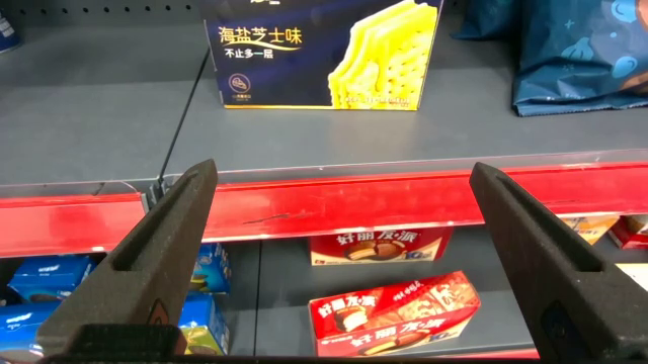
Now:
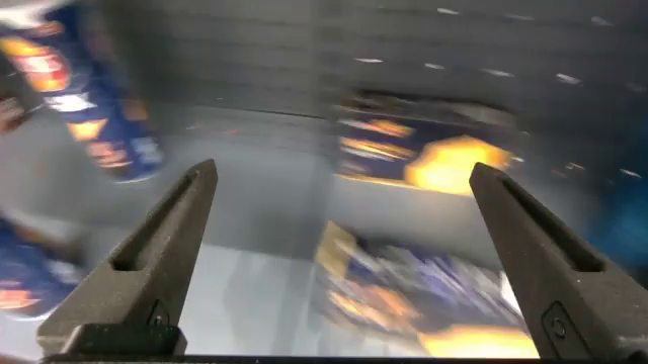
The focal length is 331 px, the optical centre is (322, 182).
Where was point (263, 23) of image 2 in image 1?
out of view
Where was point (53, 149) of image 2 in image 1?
out of view
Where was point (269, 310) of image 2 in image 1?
[169, 117]
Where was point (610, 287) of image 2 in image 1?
on the gripper
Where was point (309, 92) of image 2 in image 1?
out of view
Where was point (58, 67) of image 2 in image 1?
out of view
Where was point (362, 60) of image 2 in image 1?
out of view
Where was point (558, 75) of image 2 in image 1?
out of view
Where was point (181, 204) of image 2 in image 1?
on the gripper
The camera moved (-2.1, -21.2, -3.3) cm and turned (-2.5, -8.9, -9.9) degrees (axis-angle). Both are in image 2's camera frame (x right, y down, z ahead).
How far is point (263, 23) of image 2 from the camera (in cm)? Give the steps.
In image 1: out of view, so can't triangulate
Estimated depth ≈ 33.9 cm
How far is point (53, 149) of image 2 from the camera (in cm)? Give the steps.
In image 1: out of view, so can't triangulate
Estimated depth ≈ 48.6 cm
